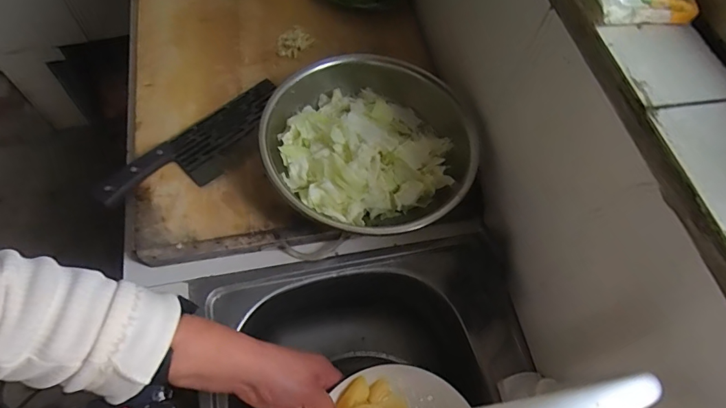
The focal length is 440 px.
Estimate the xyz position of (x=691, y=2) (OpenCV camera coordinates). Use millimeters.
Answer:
(303, -187, 408)

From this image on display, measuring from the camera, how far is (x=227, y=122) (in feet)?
2.243

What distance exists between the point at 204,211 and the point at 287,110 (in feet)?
0.617

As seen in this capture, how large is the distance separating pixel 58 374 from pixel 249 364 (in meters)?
0.145

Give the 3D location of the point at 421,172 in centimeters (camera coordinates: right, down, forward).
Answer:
(8.2, -4.5, 61.6)

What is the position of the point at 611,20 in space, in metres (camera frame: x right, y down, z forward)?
(0.220, -0.163, 0.392)

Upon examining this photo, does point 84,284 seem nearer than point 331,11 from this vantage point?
Yes

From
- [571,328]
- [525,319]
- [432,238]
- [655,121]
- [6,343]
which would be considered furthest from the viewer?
[432,238]

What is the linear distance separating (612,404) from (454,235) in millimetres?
387

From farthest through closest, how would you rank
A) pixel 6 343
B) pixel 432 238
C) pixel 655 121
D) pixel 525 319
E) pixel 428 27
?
pixel 428 27 → pixel 432 238 → pixel 525 319 → pixel 655 121 → pixel 6 343

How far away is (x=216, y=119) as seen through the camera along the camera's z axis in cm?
68.6

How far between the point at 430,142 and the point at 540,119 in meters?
0.161

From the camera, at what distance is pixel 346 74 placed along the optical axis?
2.230 ft

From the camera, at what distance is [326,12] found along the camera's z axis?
836 mm

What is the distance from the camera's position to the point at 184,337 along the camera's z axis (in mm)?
381

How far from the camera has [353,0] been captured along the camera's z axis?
0.835 m

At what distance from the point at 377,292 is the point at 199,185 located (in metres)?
0.319

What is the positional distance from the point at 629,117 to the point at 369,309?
18.72 inches

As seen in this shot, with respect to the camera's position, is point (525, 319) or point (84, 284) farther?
point (525, 319)

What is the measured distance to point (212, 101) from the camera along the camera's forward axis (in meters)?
0.705

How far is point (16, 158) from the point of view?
1.596m

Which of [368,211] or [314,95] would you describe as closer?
[368,211]

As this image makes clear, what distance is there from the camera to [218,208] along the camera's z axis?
61.3 cm
